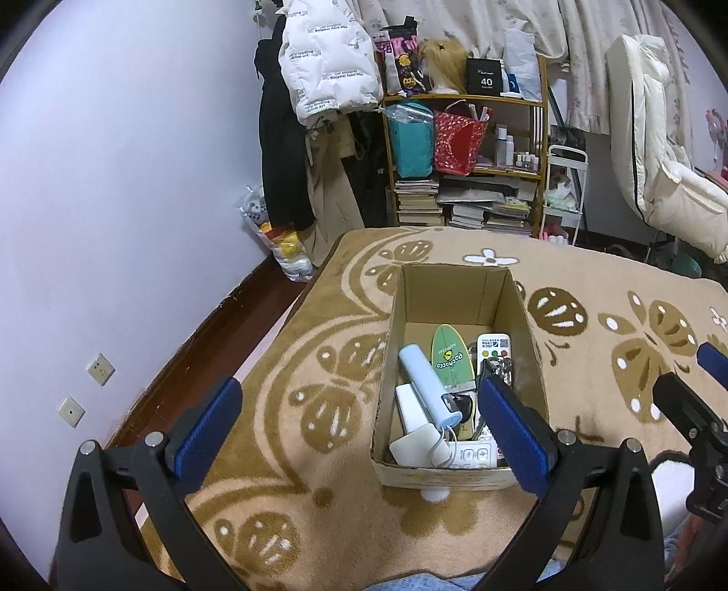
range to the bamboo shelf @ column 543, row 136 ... 32 in
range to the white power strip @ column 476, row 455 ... 9 in
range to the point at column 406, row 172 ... 43 in
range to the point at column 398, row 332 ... 13 in
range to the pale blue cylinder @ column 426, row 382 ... 11 in
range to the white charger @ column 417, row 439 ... 10 in
